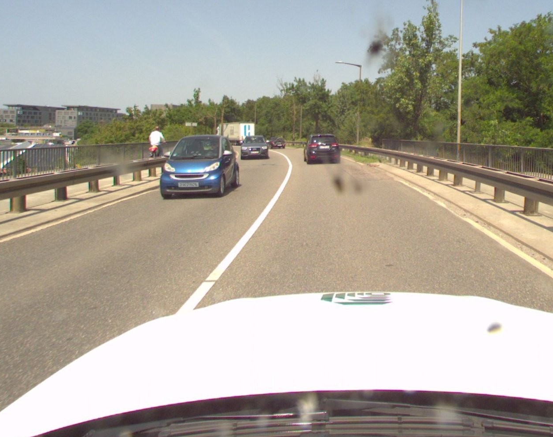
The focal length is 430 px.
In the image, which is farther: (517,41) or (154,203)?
(517,41)

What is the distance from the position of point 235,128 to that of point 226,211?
6800cm

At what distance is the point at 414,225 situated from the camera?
685cm

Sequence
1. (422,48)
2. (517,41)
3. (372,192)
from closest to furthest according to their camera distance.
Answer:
(372,192)
(517,41)
(422,48)

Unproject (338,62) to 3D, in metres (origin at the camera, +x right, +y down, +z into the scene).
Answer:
(6.20, -15.16, 40.37)

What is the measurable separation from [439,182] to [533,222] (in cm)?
538

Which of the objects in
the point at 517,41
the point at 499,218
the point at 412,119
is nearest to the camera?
the point at 499,218

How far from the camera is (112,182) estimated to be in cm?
1375

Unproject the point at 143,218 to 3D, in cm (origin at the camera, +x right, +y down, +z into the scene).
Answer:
(-232, -5, 842)

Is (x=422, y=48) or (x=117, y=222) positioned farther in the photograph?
(x=422, y=48)

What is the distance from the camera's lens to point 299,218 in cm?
780

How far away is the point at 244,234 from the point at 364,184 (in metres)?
6.55

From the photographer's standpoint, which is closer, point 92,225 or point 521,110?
point 92,225

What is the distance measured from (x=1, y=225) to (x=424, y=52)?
23601mm

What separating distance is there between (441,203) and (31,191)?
309 inches

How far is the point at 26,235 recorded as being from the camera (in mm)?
7524

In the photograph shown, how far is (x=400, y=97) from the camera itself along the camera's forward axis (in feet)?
85.0

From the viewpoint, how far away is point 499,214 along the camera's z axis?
690 centimetres

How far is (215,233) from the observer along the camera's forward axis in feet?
23.0

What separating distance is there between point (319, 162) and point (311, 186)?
36.7 feet

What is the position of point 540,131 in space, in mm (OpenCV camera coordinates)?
(11464, -3509, 16611)

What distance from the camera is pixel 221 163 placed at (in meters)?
11.6

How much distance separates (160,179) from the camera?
14977 mm
